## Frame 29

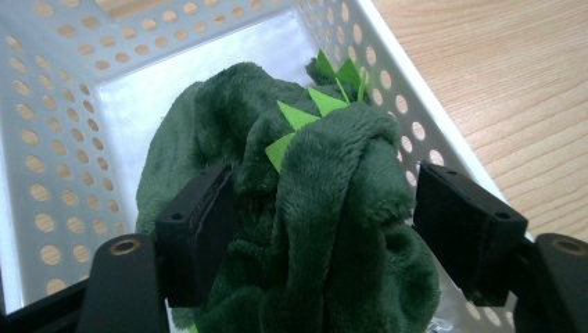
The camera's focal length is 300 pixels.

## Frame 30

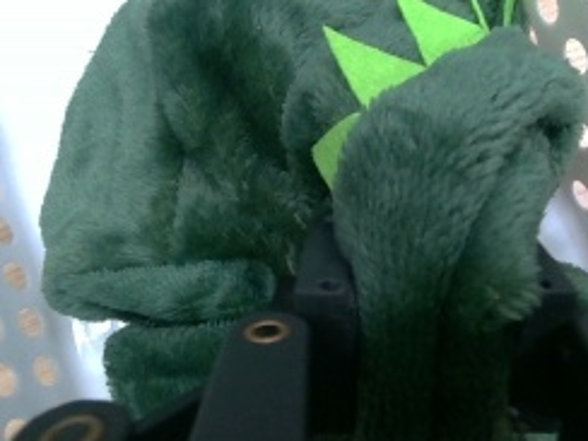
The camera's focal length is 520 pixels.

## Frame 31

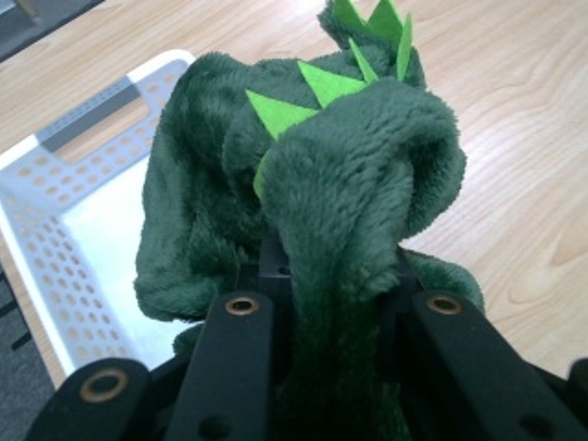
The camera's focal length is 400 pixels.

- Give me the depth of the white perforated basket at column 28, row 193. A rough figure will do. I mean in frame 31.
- around 12 inches
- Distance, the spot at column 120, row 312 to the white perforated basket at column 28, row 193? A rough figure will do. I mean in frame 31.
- around 5 inches
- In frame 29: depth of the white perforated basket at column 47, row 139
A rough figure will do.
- around 6 inches
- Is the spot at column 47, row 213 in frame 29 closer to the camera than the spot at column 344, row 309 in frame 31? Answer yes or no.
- no
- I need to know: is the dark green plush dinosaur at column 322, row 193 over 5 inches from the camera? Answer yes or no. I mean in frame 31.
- no
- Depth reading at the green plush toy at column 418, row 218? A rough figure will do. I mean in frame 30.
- around 3 inches
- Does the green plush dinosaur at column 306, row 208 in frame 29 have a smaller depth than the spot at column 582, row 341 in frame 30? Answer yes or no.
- no
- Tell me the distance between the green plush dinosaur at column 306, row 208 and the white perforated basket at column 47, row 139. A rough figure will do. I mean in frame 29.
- around 6 inches
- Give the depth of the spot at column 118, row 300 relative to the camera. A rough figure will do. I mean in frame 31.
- around 12 inches
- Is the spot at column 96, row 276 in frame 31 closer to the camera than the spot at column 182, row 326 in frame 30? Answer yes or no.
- no
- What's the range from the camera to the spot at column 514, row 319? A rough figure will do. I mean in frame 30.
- around 3 inches
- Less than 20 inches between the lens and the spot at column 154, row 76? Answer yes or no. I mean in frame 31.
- yes
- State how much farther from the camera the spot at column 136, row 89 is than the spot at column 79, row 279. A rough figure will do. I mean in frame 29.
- around 3 inches
